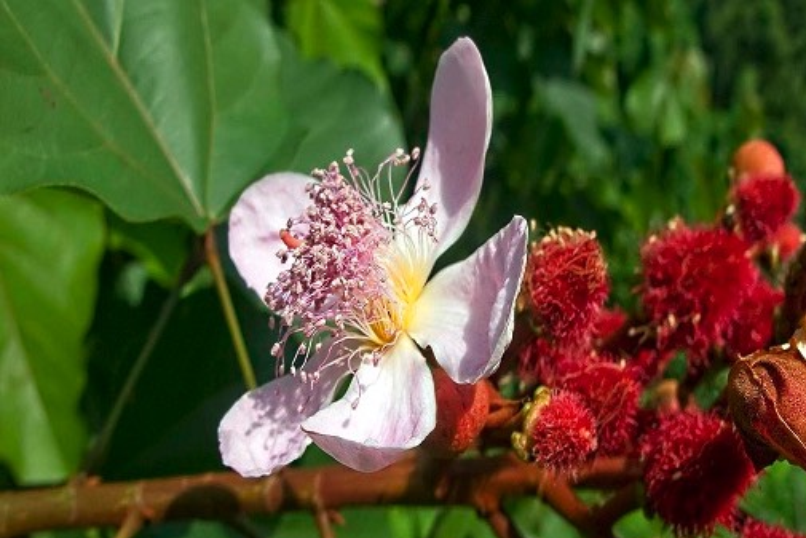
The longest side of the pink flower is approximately 1.9 in.
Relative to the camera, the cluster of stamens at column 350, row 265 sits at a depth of 7.3 in.
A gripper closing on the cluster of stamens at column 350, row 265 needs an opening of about 0.6 in.
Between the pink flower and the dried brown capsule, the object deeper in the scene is the pink flower.
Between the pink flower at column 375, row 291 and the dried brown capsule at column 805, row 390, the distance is 2.0 in.
